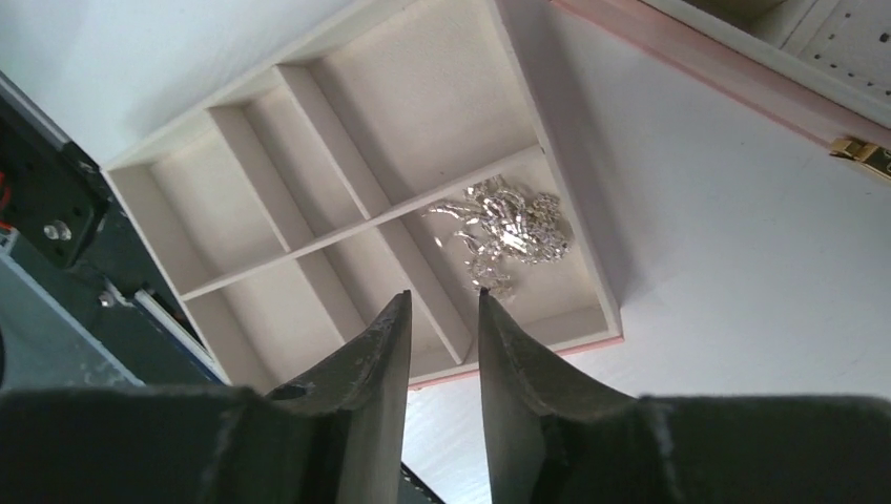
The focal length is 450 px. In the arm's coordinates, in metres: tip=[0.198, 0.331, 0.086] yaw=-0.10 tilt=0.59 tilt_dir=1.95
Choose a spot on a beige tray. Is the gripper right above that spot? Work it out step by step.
Beige tray: pixel (441, 95)
Where the gripper would land: (491, 233)
Error right in the picture ≈ -0.024 m
Error up in the picture ≈ 0.062 m
Picture right, in the arm's axes = (cos(yaw), sin(yaw)) = (cos(-0.10), sin(-0.10)) = (0.995, -0.100)
Picture up, in the arm's axes = (-sin(yaw), cos(yaw)) = (0.100, 0.995)
Move = error right × picture right + error up × picture up = -0.024 × (0.995, -0.100) + 0.062 × (0.100, 0.995) = (-0.018, 0.064) m
Goal = tip + move = (0.198, 0.331) + (-0.018, 0.064) = (0.180, 0.395) m
Distance to move = √((-0.018)² + 0.064²) = 0.066 m
Lined up (within 0.02 m)? 0.066 ≥ 0.02, so no
